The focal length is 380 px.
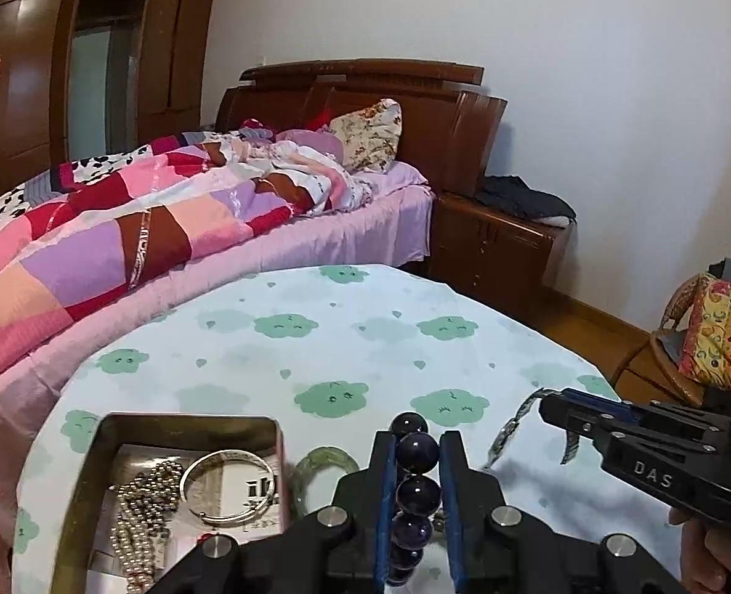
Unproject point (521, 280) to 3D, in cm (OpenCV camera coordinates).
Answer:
(61.3, -7.7, 141.1)

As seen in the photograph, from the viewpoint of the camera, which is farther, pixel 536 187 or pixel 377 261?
pixel 536 187

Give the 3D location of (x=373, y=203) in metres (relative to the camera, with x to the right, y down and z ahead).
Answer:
(0.024, -0.348, 1.385)

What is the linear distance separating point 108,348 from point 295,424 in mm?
253

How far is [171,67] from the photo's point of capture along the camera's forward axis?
8.298 ft

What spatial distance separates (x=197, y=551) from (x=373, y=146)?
1.679 meters

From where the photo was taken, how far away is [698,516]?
90 millimetres

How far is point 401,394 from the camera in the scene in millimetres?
341

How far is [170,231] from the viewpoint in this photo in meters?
0.849

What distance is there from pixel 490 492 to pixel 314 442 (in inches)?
9.12

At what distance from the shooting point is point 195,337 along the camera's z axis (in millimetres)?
392

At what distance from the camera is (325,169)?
129.8 cm

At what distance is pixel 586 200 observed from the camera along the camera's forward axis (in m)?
1.472

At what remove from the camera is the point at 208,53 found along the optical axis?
8.958 feet

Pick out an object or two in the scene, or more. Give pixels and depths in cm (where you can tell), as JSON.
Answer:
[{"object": "silver bangle", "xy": [229, 487]}, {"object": "pearl necklace", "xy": [140, 506]}, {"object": "round table", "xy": [312, 364], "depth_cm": 37.1}, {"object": "tin", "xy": [187, 423], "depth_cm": 24.9}, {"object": "dark purple bead bracelet", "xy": [415, 484]}]

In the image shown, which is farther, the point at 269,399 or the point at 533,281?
the point at 533,281

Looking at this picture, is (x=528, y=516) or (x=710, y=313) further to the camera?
(x=710, y=313)

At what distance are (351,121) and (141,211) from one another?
1.148 metres
